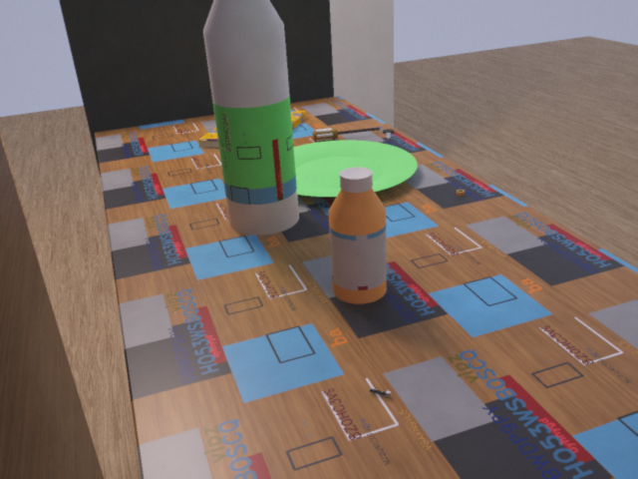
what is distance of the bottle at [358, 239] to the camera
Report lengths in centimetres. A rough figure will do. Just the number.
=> 56
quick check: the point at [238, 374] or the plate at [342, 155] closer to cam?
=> point at [238, 374]
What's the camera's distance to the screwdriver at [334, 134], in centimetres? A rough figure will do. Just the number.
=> 104
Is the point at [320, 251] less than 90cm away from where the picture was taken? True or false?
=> true
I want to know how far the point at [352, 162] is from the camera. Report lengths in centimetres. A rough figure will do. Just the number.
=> 93
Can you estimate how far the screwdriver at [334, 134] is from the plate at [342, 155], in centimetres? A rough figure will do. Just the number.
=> 9
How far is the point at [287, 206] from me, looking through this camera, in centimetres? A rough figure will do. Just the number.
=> 74
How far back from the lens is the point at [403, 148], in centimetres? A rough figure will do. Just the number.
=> 99
